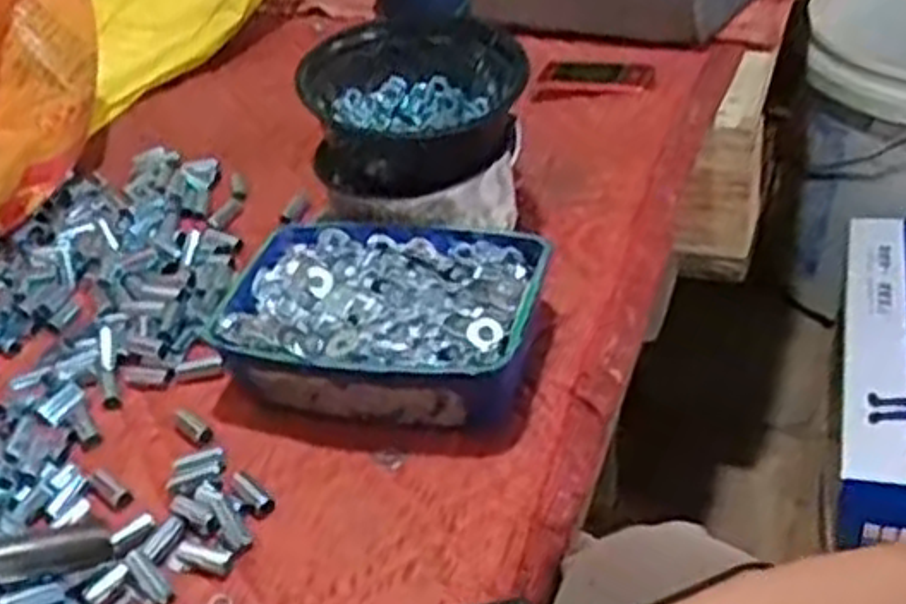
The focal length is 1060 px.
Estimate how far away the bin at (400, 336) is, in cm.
70.9
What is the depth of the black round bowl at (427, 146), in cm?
78.7
